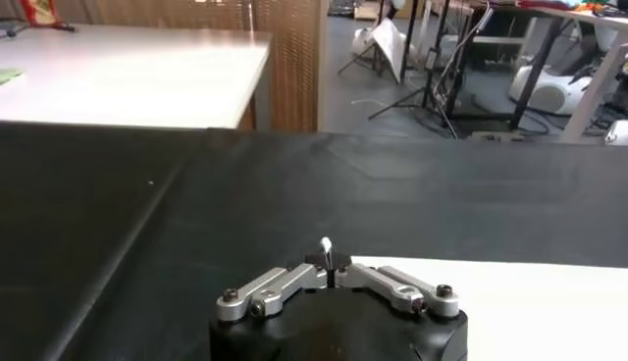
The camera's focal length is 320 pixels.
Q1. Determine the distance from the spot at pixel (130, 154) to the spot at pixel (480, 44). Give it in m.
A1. 3.87 m

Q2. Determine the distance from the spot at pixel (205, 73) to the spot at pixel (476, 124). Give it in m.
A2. 2.16 m

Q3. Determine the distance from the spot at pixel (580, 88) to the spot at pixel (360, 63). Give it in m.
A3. 1.89 m

